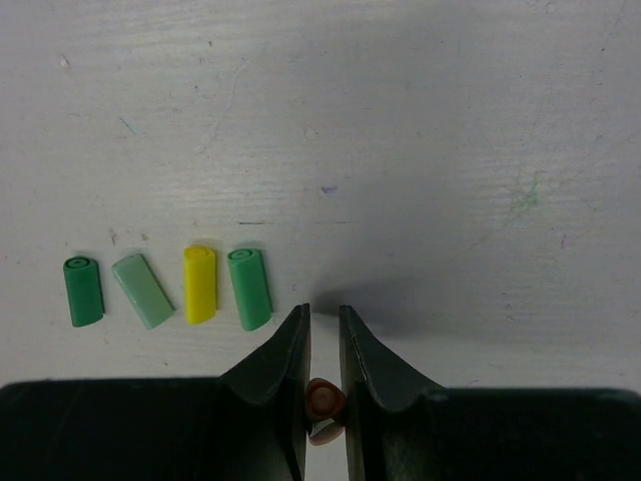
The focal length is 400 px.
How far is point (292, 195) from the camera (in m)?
0.136
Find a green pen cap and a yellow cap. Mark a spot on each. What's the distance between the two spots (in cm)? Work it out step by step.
Green pen cap: pixel (134, 276), depth ~ 16.0 cm
Yellow cap: pixel (198, 258), depth ~ 14.8 cm
Offset in the image plane ~ 3.1 cm
Depth offset = 16.0 - 14.8 = 1.2 cm
Distance = sqrt(offset in the image plane**2 + depth offset**2) = sqrt(3.1**2 + 1.2**2) = 3.3 cm
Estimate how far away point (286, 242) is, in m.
0.145
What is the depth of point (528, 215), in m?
0.123
